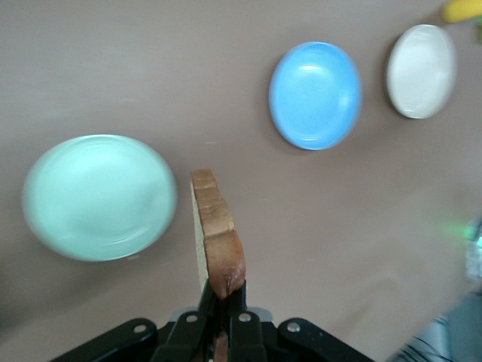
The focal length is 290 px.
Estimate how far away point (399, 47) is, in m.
0.610
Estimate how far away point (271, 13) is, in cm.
51.2
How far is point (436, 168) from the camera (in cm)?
75.8
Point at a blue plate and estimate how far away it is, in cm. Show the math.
Position in the image: (315, 87)
Edges: (315, 42), (315, 149)
Span in the image = 149 − 42 = 107 px
Physical span ≈ 19.7 cm
Distance = focal length × physical span ÷ span in the image = 290 × 19.7 ÷ 107 = 53.4 cm
